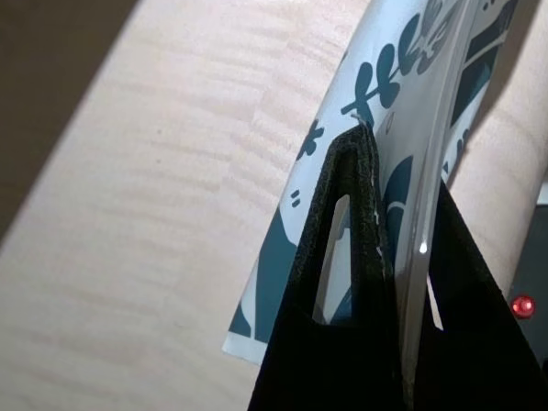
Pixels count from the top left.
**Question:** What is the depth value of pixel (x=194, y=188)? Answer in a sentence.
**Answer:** Its depth is about 0.264 metres.

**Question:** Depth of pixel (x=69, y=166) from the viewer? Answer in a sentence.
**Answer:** It's roughly 0.275 metres from the lens.

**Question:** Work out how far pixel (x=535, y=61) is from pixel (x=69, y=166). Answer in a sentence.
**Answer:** That's roughly 0.216 metres.

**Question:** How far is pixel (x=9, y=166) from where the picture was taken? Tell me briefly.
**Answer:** Approximately 0.279 metres.

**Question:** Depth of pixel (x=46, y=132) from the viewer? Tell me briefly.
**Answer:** 0.281 metres.

